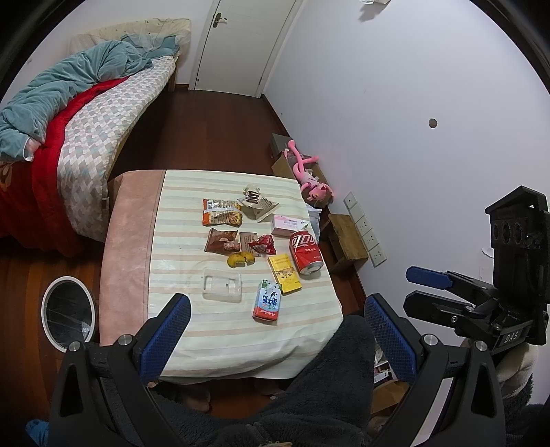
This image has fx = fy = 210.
I need the actual distance from the surface at [149, 212] to the surface at [201, 72], not the on-screen one.
Answer:
That's roughly 90.0 inches.
The surface at [201, 72] vs the surface at [149, 212]: is the first one nearer the camera? Return a boolean.
Answer:
False
From this vantage point, how far off is the surface at [286, 53]?
Answer:
I'd estimate 65.2 inches.
Give the depth of the surface at [173, 213] relative to the camera.
Answer:
Looks like 19.8 inches.
